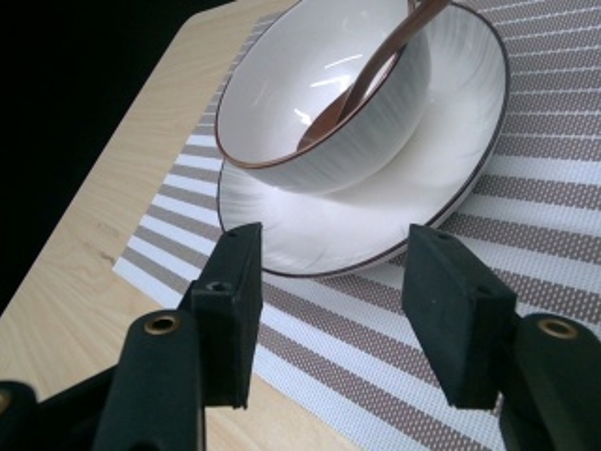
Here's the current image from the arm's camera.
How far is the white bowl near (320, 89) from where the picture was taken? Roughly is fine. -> It's about 25 centimetres away.
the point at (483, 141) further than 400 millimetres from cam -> no
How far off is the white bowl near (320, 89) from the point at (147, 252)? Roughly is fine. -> About 21 centimetres apart.
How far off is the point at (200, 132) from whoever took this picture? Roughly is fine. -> The camera is 39 centimetres from the point at (200, 132).
